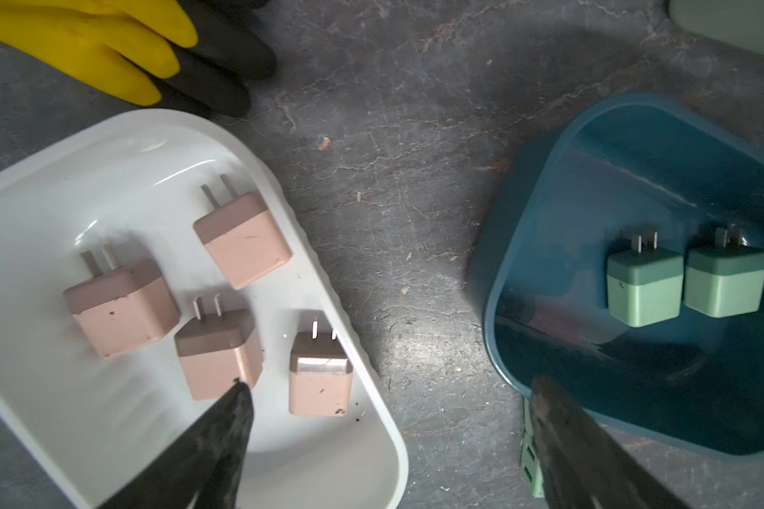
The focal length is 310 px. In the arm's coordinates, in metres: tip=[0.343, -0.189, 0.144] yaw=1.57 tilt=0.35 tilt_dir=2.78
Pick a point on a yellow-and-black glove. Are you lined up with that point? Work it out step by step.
Yellow-and-black glove: at (90, 12)
Spot straight below the gripper: (362, 279)
Gap right in the image ≈ -0.144 m
Gap up in the image ≈ 0.148 m
Image right, in the arm's axes = (cos(yaw), sin(yaw)) = (cos(1.57), sin(1.57)) = (0.001, 1.000)
Image up, in the arm's axes = (-sin(yaw), cos(yaw)) = (-1.000, 0.001)
Move = gap right × image right + gap up × image up = -0.144 × (0.001, 1.000) + 0.148 × (-1.000, 0.001) = (-0.148, -0.144) m
Goal = tip + move = (0.343, -0.189) + (-0.148, -0.144) = (0.195, -0.333) m
Distance to move = √((-0.148)² + (-0.144)²) = 0.206 m
Lined up (within 0.02 m)? 0.206 ≥ 0.02, so no
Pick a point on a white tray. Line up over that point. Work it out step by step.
White tray: at (93, 415)
Spot straight below the gripper: (362, 279)
Gap right in the image ≈ -0.157 m
Gap up in the image ≈ -0.059 m
Image right, in the arm's axes = (cos(yaw), sin(yaw)) = (cos(1.57), sin(1.57)) = (0.001, 1.000)
Image up, in the arm's axes = (-sin(yaw), cos(yaw)) = (-1.000, 0.001)
Move = gap right × image right + gap up × image up = -0.157 × (0.001, 1.000) + (-0.059) × (-1.000, 0.001) = (0.059, -0.157) m
Goal = tip + move = (0.343, -0.189) + (0.059, -0.157) = (0.402, -0.346) m
Distance to move = √(0.059² + (-0.157)²) = 0.168 m
Lined up before the move (within 0.02 m)? 0.168 ≥ 0.02, so no
